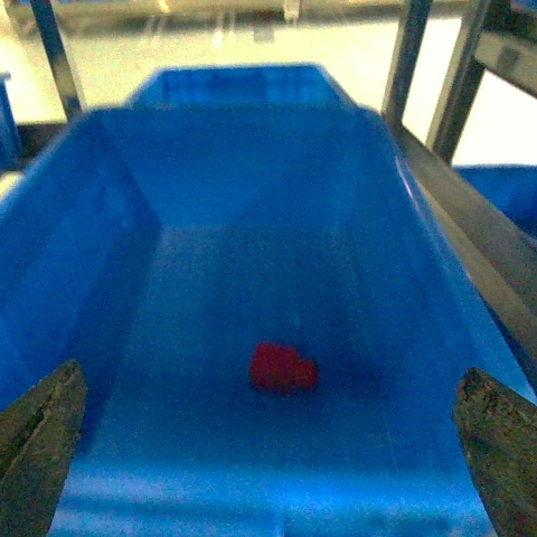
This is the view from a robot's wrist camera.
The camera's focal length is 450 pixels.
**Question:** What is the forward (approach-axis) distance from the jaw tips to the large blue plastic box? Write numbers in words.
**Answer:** Twenty-one centimetres

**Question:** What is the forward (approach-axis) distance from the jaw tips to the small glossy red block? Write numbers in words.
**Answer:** Twenty-three centimetres

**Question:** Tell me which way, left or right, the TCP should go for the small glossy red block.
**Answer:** Right

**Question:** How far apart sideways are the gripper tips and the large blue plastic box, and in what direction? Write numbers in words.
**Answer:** Left seventeen centimetres

